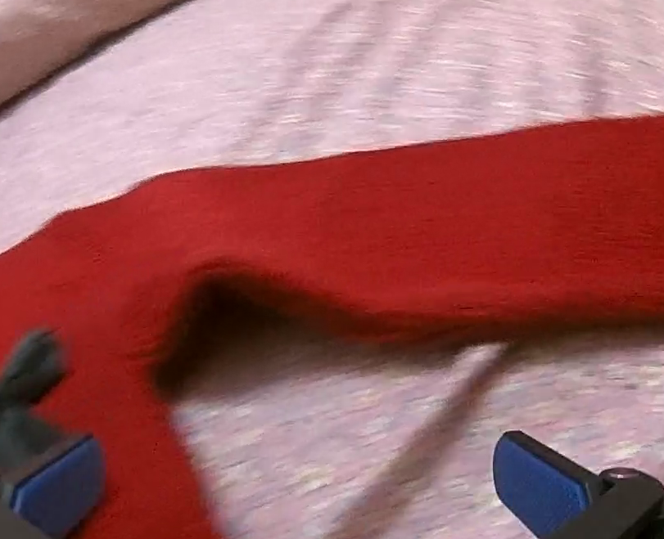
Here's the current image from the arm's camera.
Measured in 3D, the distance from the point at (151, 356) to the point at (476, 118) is 203 mm.
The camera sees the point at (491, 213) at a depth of 240 mm.
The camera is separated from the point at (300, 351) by 241 mm.
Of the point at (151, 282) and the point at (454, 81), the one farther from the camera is the point at (454, 81).
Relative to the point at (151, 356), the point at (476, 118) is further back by 76 mm.
